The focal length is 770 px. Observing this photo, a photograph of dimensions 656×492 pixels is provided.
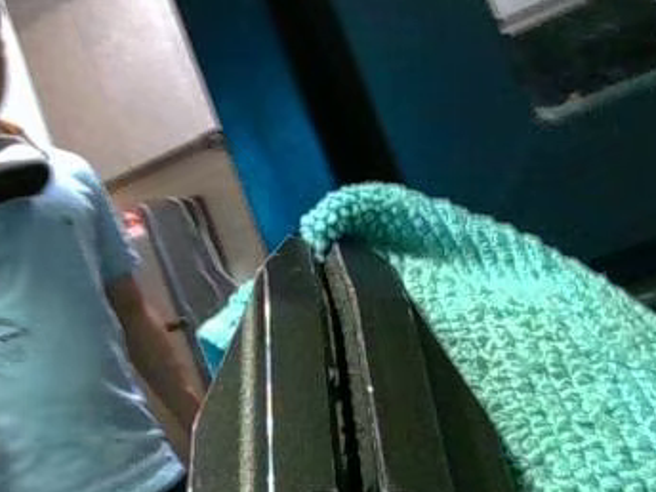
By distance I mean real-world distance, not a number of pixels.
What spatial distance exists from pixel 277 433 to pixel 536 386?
3.2 cm

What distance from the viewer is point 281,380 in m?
0.078

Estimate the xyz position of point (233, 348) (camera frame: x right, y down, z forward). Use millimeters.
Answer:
(-10, 11, 85)

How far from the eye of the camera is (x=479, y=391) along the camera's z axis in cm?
9.2

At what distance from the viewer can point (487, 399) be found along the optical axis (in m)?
0.090

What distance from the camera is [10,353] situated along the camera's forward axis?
3.452ft

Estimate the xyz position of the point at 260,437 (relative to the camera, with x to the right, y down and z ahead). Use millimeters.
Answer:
(-6, 17, 73)

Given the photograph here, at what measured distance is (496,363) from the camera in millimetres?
94

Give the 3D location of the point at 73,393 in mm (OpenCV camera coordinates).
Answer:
(-356, 205, 1078)

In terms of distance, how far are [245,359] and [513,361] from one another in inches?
1.26

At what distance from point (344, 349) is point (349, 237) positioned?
2.4 centimetres

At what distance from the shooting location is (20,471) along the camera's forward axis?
1.035 metres

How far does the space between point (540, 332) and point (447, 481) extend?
0.107ft

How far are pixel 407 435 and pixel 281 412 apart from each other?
1.2 cm

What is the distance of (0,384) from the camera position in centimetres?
104.6

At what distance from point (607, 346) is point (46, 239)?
3.597ft

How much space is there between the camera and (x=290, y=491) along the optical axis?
6.9 centimetres

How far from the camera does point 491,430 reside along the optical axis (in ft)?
0.249
